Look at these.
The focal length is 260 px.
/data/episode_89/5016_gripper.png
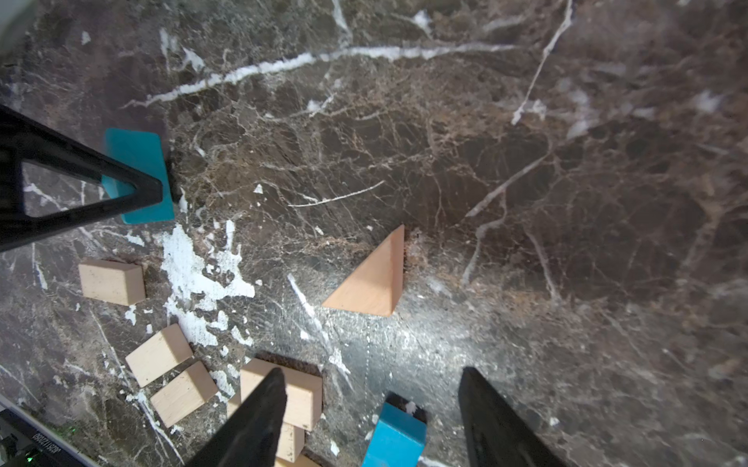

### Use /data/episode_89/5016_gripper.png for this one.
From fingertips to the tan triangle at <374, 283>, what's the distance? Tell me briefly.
About 1.8in.

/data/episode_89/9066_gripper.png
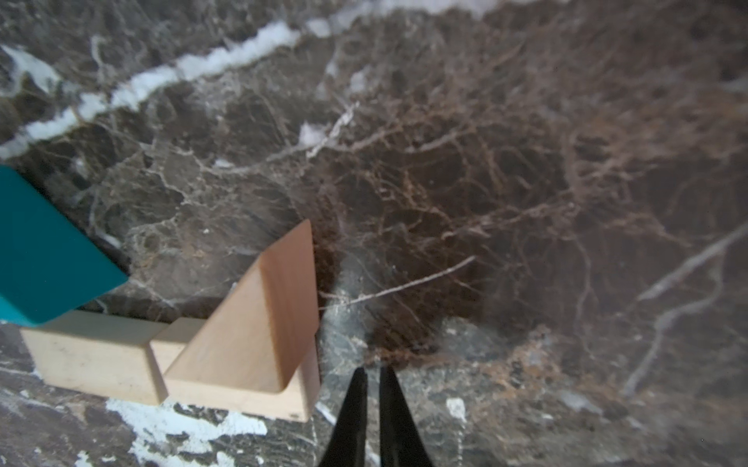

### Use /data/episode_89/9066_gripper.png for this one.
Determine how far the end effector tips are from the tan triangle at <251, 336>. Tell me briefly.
1.9in, roughly.

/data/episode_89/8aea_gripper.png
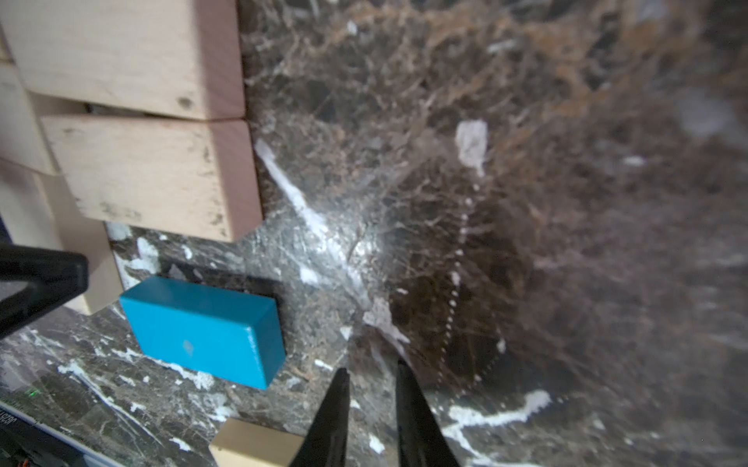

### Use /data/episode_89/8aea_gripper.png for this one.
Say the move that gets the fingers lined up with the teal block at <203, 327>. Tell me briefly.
Roughly 2.4in left and 0.7in up.

